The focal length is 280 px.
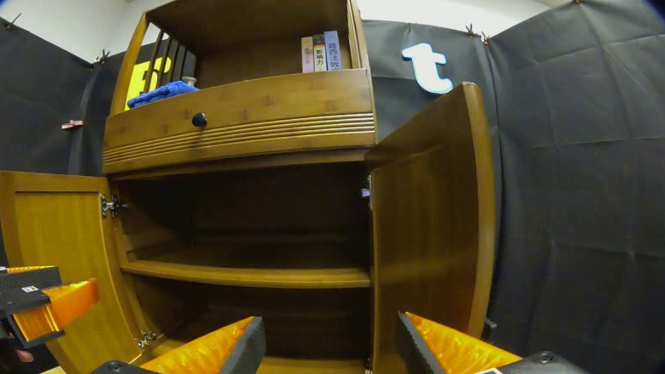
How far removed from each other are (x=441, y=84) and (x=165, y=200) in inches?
43.92

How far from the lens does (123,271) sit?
1.488 ft

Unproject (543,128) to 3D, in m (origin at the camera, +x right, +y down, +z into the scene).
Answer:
(0.795, -0.258, 0.777)

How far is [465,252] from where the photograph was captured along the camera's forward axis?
5.41 inches

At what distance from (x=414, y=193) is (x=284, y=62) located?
80.3 centimetres

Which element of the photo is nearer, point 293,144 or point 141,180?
point 293,144

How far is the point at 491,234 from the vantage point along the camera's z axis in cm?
12.5

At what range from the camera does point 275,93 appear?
42.1 cm

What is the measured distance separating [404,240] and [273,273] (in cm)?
31.0

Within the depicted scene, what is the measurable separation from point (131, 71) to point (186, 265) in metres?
0.554

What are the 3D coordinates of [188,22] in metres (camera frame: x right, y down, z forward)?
(-0.442, -0.589, 0.609)

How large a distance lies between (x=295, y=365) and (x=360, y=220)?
49.7 cm

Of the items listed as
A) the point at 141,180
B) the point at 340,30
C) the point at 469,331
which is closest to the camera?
the point at 469,331

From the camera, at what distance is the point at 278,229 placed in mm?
806

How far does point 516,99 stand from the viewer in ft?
2.947

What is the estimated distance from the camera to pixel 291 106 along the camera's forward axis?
16.46 inches

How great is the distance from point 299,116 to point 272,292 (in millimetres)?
649

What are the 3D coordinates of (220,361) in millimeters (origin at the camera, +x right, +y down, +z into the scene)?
(-48, 85, 87)

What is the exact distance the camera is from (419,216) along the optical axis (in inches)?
8.43

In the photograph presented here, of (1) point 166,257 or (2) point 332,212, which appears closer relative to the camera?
(1) point 166,257

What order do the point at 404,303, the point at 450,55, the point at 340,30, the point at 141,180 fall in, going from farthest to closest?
the point at 450,55, the point at 340,30, the point at 141,180, the point at 404,303

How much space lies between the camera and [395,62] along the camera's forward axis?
1.003 meters
